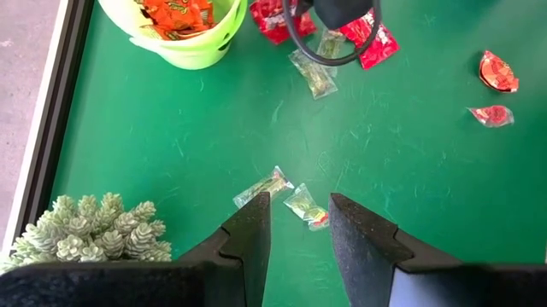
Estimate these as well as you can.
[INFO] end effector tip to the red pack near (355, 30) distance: 14.6in.
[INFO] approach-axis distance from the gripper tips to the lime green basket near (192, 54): 8.9in.
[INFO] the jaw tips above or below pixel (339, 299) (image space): Above.
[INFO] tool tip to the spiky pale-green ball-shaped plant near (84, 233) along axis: 4.6in.
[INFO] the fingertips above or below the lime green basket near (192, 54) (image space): Below.
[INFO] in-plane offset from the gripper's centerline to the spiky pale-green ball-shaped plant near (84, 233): Left by 7.4in; down by 3.8in.
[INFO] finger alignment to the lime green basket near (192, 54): Left by 4.0in; up by 2.3in.
